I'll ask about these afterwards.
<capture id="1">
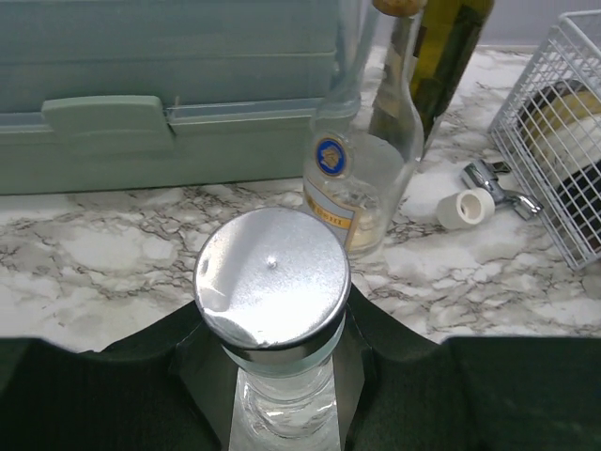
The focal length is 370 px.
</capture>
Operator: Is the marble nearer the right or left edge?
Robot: Left.
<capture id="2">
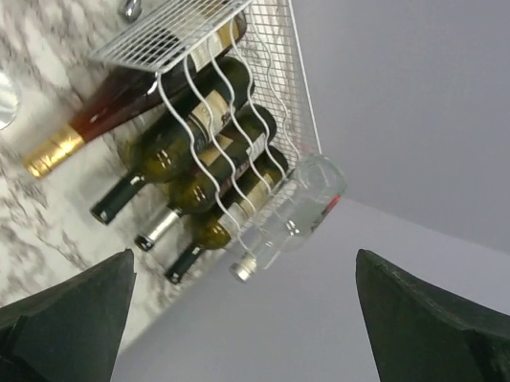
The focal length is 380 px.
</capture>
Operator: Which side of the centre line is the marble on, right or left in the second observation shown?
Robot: Left.
